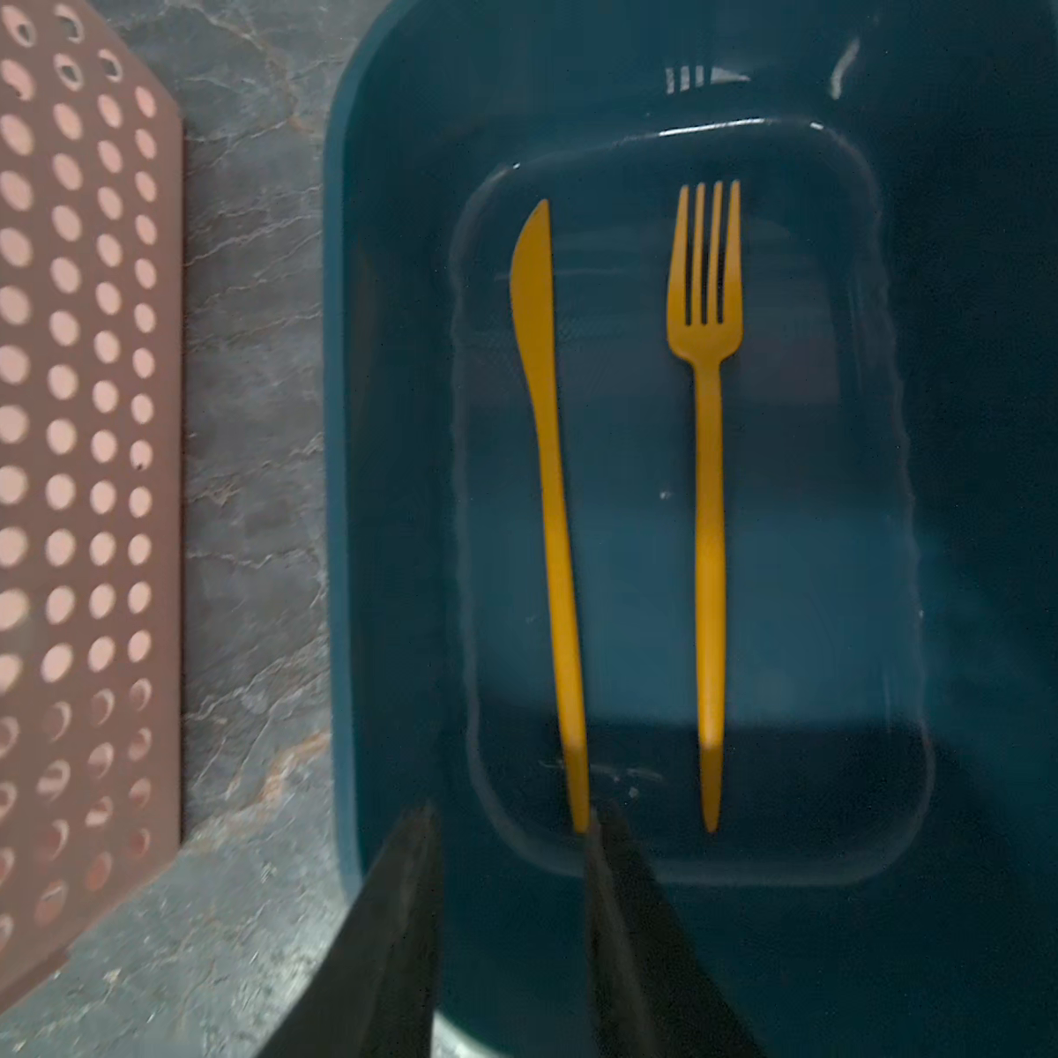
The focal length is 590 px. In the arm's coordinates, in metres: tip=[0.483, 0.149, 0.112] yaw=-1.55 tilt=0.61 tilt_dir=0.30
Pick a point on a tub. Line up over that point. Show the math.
Tub: at (1037, 459)
Where the gripper would land: (560, 718)
Gap right in the picture: about 0.110 m
Gap up in the picture: about 0.064 m
Picture right, in the arm's axes = (cos(yaw), sin(yaw)) = (cos(-1.55), sin(-1.55)) = (0.021, -1.000)
Picture up, in the arm's axes = (-sin(yaw), cos(yaw)) = (1.000, 0.021)
Move = gap right * picture right + gap up * picture up = 0.110 * (0.021, -1.000) + 0.064 * (1.000, 0.021) = (0.066, -0.109) m
Target = tip + move = (0.483, 0.149) + (0.066, -0.109) = (0.549, 0.040) m
Length of the move = sqrt(0.066^2 + (-0.109)^2) = 0.127 m
Lined up before moving (within 0.02 m)? 0.127 >= 0.02, so no
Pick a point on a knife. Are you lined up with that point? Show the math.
Knife: at (550, 477)
Where the gripper would land: (560, 718)
Gap right in the picture: about -0.002 m
Gap up in the picture: about 0.070 m
Picture right, in the arm's axes = (cos(yaw), sin(yaw)) = (cos(-1.55), sin(-1.55)) = (0.021, -1.000)
Picture up, in the arm's axes = (-sin(yaw), cos(yaw)) = (1.000, 0.021)
Move = gap right * picture right + gap up * picture up = -0.002 * (0.021, -1.000) + 0.070 * (1.000, 0.021) = (0.070, 0.003) m
Target = tip + move = (0.483, 0.149) + (0.070, 0.003) = (0.553, 0.152) m
Length of the move = sqrt(0.070^2 + 0.003^2) = 0.070 m
Lined up (within 0.02 m)? 0.070 >= 0.02, so no
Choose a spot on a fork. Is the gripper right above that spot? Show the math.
Fork: at (709, 512)
Where the gripper would land: (560, 718)
Gap right in the picture: about 0.046 m
Gap up in the picture: about 0.059 m
Picture right, in the arm's axes = (cos(yaw), sin(yaw)) = (cos(-1.55), sin(-1.55)) = (0.021, -1.000)
Picture up, in the arm's axes = (-sin(yaw), cos(yaw)) = (1.000, 0.021)
Move = gap right * picture right + gap up * picture up = 0.046 * (0.021, -1.000) + 0.059 * (1.000, 0.021) = (0.060, -0.045) m
Target = tip + move = (0.483, 0.149) + (0.060, -0.045) = (0.543, 0.104) m
Length of the move = sqrt(0.060^2 + (-0.045)^2) = 0.075 m
Lined up (within 0.02 m)? 0.075 >= 0.02, so no
